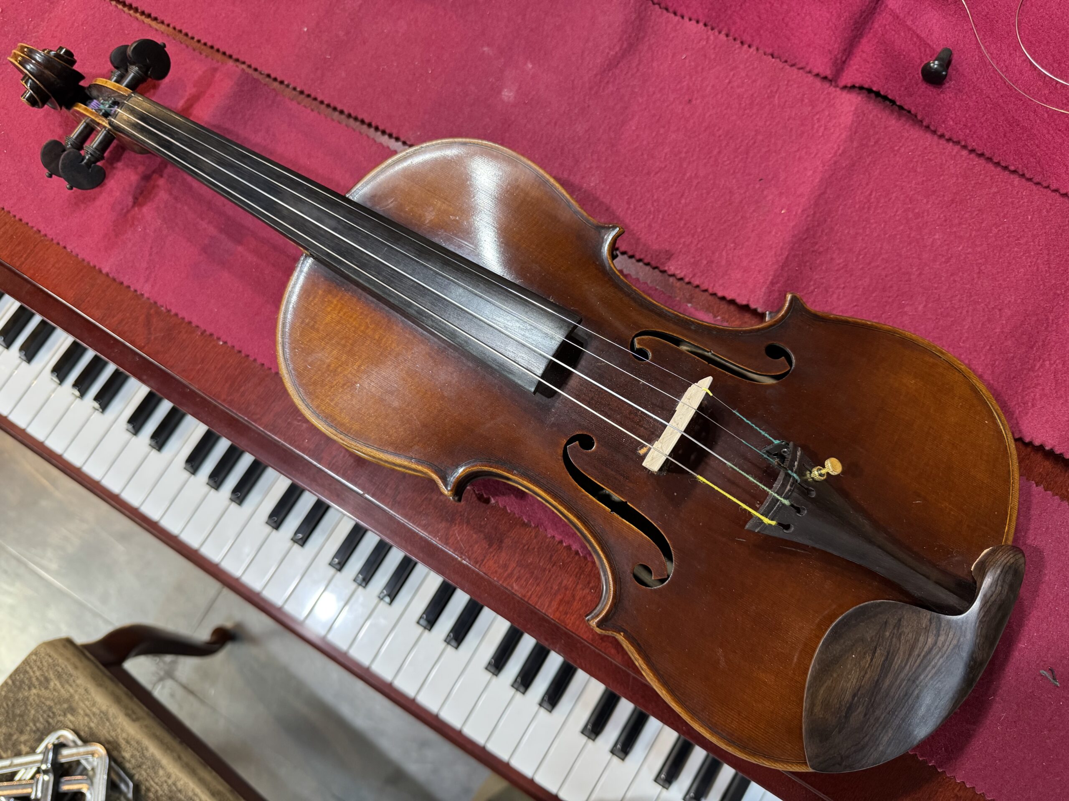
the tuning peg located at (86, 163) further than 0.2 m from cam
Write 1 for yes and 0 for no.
1
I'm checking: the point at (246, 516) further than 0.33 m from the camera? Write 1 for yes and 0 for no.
1
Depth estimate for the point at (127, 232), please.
approximately 0.520 m
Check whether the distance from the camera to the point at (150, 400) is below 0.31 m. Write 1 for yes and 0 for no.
0
